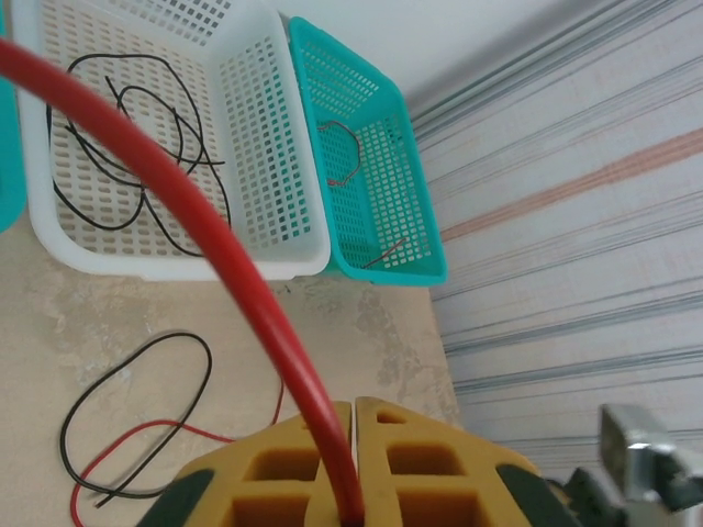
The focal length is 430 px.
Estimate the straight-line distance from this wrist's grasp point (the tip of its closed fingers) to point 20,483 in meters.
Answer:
0.32

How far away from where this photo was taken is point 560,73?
751 millimetres

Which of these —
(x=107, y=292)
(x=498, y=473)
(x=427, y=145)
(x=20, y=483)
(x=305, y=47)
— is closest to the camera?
(x=498, y=473)

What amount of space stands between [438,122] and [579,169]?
296 millimetres

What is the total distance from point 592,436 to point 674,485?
564mm

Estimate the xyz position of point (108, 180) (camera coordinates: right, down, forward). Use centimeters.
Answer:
(-21.9, -7.3, 38.9)

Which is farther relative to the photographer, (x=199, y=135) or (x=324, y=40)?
(x=324, y=40)

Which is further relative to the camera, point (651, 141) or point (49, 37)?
point (651, 141)

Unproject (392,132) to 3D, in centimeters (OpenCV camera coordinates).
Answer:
(7.7, -21.5, 71.8)

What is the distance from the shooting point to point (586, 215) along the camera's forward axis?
0.72 m

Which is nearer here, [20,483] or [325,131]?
[20,483]

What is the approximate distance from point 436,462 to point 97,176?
0.41 meters

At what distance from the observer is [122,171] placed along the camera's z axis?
1.315 feet

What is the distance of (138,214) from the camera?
15.88 inches

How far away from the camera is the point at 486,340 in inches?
32.01

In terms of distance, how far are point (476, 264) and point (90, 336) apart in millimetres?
672

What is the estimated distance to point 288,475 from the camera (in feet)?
0.24

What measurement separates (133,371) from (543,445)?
2.252 ft

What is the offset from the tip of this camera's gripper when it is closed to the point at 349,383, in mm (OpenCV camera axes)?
(3, 129, 474)

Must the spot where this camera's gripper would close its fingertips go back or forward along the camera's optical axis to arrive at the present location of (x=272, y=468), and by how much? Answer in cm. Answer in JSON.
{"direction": "back", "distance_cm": 2.2}

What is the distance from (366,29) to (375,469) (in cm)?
78.6

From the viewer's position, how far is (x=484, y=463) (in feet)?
0.21

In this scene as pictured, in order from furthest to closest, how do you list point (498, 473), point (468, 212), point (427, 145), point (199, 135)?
point (427, 145), point (468, 212), point (199, 135), point (498, 473)

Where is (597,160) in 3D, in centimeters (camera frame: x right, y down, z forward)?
(42.0, -16.8, 71.2)

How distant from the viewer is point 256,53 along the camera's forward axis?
0.51m

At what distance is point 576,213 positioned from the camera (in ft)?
2.39

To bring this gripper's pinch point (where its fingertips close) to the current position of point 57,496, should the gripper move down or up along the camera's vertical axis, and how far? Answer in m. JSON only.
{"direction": "down", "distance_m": 0.132}
